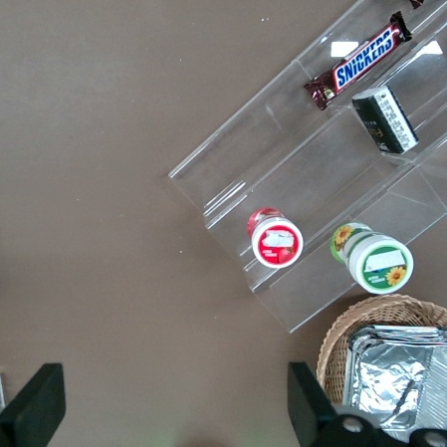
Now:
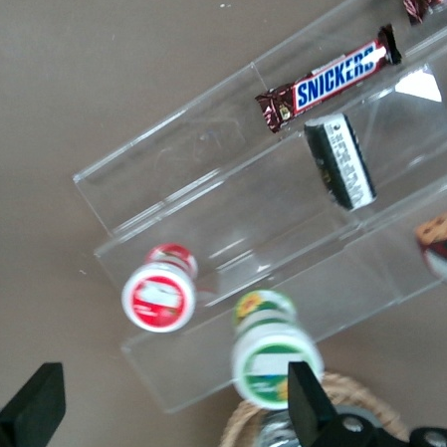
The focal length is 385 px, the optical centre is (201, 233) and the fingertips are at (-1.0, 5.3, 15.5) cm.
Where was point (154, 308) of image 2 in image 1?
[277, 250]
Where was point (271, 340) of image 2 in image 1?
[376, 244]
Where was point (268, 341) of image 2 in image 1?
[375, 246]
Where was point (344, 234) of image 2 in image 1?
[400, 171]
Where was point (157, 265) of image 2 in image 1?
[271, 219]
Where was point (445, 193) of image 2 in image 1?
out of view
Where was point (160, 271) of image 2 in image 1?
[276, 222]
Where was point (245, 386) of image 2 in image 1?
[363, 281]
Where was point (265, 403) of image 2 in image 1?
[379, 291]
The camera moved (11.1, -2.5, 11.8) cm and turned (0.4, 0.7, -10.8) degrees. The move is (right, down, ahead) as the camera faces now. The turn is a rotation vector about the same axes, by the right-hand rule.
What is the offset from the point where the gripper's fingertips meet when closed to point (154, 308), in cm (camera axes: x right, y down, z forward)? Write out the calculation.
In image 1: (277, 250)
Lens distortion: small
With the camera's turn undone = (277, 250) rotated by (-0.4, -0.7, 10.8) degrees = (267, 266)
Disparity in x = 267 - 154 = 113 px
Pixels from centre = 267 - 201 = 66 px
Depth = (focal length * move right - pixels from centre * move ahead) / disparity = (385 * 11.1 - 66 * 11.8) / 113 = (4273.5 - 778.8) / 113 = 3494.7 / 113 = 30.9 cm
Right of the camera = (x - centre x) * depth / focal length = (154 - 201) * 30.9 / 385 = -3.8 cm
Down from the camera = (y - centre y) * depth / focal length = (308 - 233) * 30.9 / 385 = 6.0 cm
From the fingertips = (right, down, depth) - fingertips = (-3.8, 6.0, 30.9) - (-1.0, 5.3, 15.5) = (-2.8, 0.7, 15.4) cm
Is that point where the fingertips would close? no
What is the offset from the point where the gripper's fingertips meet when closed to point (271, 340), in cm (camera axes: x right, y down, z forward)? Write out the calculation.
In image 1: (376, 244)
Lens distortion: small
With the camera's turn undone = (376, 244) rotated by (-0.4, -0.7, 10.8) degrees = (365, 279)
Disparity in x = 365 - 271 = 94 px
Pixels from centre = 365 - 201 = 164 px
Depth = (focal length * move right - pixels from centre * move ahead) / disparity = (385 * 11.1 - 164 * 11.8) / 94 = (4273.5 - 1935.2) / 94 = 2338.3 / 94 = 24.9 cm
Right of the camera = (x - centre x) * depth / focal length = (271 - 201) * 24.9 / 385 = 4.5 cm
Down from the camera = (y - centre y) * depth / focal length = (340 - 233) * 24.9 / 385 = 6.9 cm
From the fingertips = (right, down, depth) - fingertips = (4.5, 6.9, 24.9) - (-1.0, 5.3, 15.5) = (5.5, 1.6, 9.4) cm
Is that point where the fingertips would close? no
